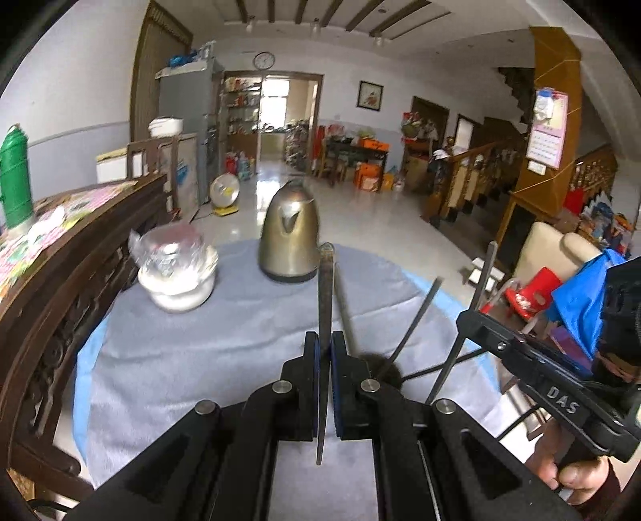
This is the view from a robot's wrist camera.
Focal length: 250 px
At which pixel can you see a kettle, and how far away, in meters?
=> [289, 237], 0.54 metres
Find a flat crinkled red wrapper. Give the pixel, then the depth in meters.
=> Can't see any flat crinkled red wrapper.
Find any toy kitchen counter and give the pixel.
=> Can't see any toy kitchen counter.
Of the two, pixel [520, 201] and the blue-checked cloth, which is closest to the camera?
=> No blue-checked cloth visible.
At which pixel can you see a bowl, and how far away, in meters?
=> [178, 281], 0.41 metres
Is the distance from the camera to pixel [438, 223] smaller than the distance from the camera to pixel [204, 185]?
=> No.
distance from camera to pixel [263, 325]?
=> Approx. 0.47 metres.
